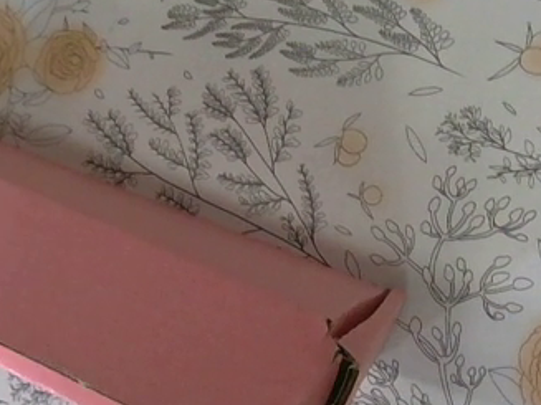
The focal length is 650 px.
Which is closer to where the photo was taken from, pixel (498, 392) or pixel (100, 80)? Pixel (498, 392), I think.
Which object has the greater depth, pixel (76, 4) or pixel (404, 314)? Pixel (76, 4) is farther.
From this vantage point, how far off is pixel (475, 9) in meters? Somewhere near 0.227 m.
